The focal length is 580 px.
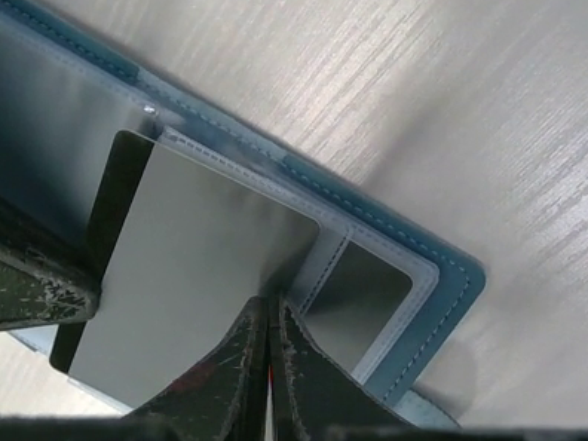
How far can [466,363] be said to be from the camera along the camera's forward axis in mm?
149

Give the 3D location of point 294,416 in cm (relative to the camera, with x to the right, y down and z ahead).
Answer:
(0.0, 2.6, 7.6)

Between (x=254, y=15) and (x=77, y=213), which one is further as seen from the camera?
(x=77, y=213)

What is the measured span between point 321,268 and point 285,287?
1.1 cm

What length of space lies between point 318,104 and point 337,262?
0.038m

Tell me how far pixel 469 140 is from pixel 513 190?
0.050ft

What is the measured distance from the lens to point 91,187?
6.09 inches

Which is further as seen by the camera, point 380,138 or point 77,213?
point 77,213

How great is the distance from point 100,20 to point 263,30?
0.144ft

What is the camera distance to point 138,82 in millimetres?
146

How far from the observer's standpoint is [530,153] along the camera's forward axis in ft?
0.421

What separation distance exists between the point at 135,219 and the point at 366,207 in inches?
2.32

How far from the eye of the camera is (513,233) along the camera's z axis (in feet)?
0.443

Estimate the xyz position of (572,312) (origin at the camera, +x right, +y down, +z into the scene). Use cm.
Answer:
(6.6, 2.2, 13.7)

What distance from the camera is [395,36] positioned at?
128mm

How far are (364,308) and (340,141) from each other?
0.041m

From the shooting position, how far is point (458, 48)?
0.412ft

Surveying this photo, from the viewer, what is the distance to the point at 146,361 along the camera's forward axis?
0.550ft

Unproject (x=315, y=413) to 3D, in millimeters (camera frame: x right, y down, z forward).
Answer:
(3, 26, 77)

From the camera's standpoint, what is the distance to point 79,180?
0.155 m
